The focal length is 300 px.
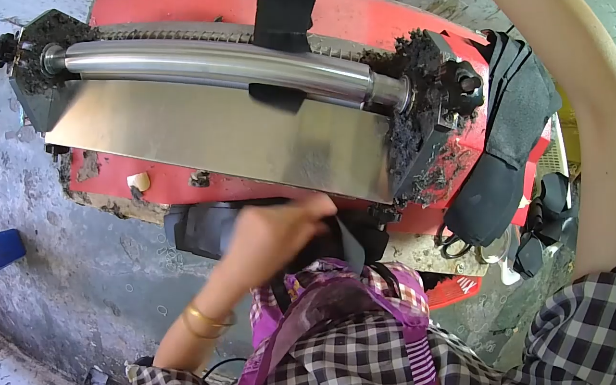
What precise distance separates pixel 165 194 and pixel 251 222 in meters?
0.31

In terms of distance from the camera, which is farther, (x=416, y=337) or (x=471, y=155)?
(x=471, y=155)

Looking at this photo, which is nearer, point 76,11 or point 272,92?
point 272,92

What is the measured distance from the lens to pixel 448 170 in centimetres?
29.1

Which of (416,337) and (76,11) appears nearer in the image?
(416,337)

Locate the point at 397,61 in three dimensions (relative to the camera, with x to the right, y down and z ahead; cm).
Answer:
(12.2, -16.5, 34.4)

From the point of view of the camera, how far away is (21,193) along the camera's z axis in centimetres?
113.6

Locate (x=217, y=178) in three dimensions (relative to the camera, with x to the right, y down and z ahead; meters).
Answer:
(-0.164, -0.025, 0.522)

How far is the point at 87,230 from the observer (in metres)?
1.21

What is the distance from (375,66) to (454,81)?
0.16m

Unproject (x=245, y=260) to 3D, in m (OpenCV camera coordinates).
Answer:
(-0.062, 0.069, 0.287)

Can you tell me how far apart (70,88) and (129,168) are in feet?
0.70

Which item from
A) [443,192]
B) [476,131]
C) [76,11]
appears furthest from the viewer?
[76,11]

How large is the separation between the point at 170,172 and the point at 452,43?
50.2 centimetres

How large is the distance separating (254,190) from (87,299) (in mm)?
1486

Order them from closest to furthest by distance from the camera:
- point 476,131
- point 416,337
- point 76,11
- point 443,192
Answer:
point 416,337 → point 476,131 → point 443,192 → point 76,11

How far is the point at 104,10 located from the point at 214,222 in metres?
0.53

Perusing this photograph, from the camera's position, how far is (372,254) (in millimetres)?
545

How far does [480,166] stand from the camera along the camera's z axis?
306 mm

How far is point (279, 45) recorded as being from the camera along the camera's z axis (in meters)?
0.34

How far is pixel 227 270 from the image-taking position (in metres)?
0.29

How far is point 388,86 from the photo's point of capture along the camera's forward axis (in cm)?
28.9

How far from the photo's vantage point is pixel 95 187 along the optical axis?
1.678 feet
